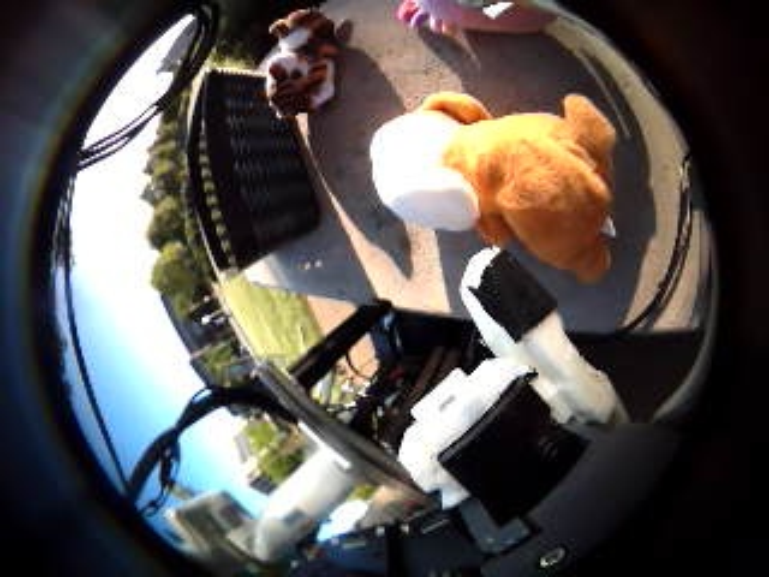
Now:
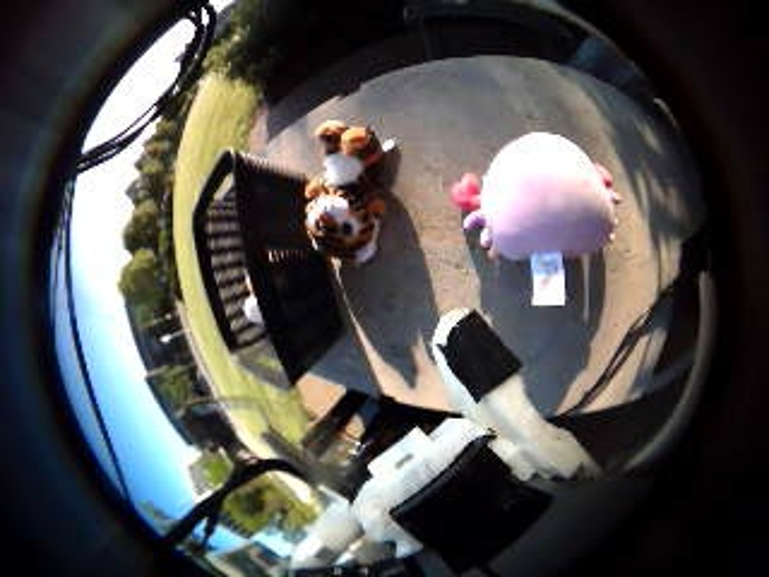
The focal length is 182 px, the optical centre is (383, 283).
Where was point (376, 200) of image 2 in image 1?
[325, 46]
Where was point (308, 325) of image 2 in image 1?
[267, 190]
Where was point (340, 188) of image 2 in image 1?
[290, 51]
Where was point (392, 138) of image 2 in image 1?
[345, 18]
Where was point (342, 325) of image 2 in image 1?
[320, 211]
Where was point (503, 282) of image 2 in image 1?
[491, 74]
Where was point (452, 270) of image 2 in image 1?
[422, 77]
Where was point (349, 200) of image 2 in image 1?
[298, 55]
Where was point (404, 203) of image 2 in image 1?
[360, 47]
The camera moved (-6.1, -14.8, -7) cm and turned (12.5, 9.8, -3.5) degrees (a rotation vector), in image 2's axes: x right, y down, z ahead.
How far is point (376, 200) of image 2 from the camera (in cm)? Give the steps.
In image 1: (325, 46)
Lens distortion: too large to triangulate
Depth: about 20.4 cm
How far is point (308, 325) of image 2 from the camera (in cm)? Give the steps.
In image 1: (267, 190)
Lens distortion: too large to triangulate
Depth: about 25.4 cm
